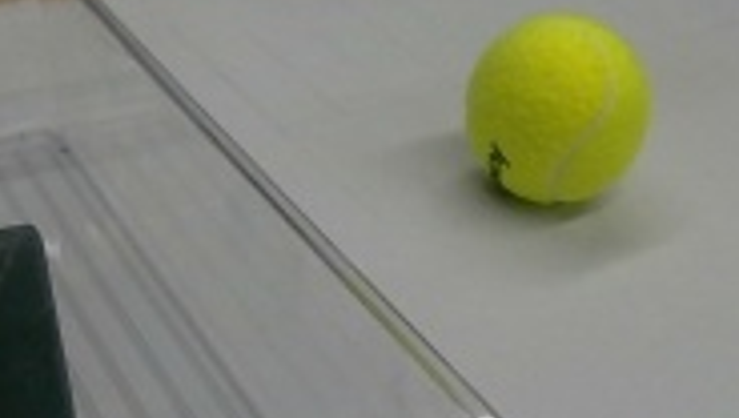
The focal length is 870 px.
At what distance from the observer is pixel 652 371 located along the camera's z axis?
0.255m

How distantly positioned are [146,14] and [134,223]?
0.172 m

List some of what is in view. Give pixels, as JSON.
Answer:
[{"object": "clear bin", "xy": [70, 375]}]

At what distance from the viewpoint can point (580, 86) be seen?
290 mm

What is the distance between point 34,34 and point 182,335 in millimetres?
121

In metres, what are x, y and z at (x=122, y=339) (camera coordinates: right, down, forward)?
(-0.069, 0.037, 0.251)

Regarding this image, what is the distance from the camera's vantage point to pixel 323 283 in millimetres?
176

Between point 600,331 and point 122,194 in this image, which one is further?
point 122,194

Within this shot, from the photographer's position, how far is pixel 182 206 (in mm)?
245

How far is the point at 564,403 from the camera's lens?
241 mm

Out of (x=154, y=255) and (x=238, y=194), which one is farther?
(x=154, y=255)

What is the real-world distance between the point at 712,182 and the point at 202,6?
10.13 inches

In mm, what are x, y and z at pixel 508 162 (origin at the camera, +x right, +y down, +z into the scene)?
(48, -16, 303)

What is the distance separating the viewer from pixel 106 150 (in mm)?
296

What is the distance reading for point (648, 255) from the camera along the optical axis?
306 mm

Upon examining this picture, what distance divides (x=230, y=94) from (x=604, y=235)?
166 millimetres

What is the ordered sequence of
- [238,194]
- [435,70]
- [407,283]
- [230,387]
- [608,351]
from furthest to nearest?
[435,70] > [407,283] > [608,351] > [230,387] > [238,194]

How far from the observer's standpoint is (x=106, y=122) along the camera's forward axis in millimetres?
283
